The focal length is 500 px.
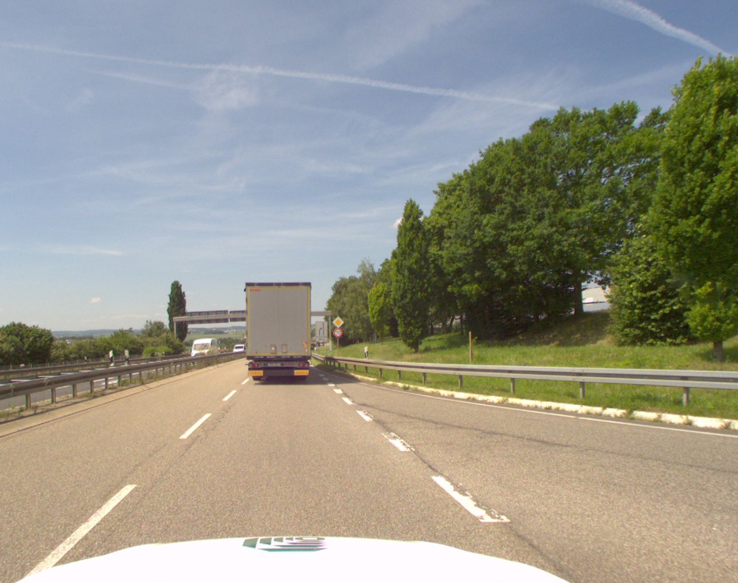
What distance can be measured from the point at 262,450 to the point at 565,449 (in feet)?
14.1

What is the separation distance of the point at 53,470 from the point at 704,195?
15455 millimetres

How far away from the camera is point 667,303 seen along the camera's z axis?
2089 centimetres

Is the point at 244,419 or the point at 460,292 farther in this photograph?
the point at 460,292

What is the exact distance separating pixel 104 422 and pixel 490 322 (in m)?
31.9

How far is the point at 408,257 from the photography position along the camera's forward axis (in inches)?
1324

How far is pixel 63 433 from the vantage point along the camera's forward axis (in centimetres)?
804

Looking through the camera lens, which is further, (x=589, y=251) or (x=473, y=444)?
(x=589, y=251)

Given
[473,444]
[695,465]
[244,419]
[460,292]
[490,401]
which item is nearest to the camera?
[695,465]

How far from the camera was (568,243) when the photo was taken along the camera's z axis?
25.4 meters

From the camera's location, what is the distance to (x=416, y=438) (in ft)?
27.2

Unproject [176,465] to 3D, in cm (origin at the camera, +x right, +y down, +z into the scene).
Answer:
(-247, 219, 596)

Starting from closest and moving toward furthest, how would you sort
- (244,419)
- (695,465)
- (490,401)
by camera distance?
(695,465) → (244,419) → (490,401)

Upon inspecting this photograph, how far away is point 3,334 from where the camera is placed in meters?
48.9

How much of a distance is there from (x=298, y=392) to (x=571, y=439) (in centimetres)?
977

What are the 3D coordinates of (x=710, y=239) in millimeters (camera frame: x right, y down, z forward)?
(8094, -1142, 14306)

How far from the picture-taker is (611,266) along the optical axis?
26829 millimetres

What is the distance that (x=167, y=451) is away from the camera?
22.2ft

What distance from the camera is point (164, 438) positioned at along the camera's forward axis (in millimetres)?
7848

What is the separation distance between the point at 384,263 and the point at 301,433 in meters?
74.2

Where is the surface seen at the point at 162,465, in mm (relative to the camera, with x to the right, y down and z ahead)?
(-2733, 2259, 6091)

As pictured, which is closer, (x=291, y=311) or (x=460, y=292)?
(x=291, y=311)

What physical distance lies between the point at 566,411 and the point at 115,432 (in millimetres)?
9108
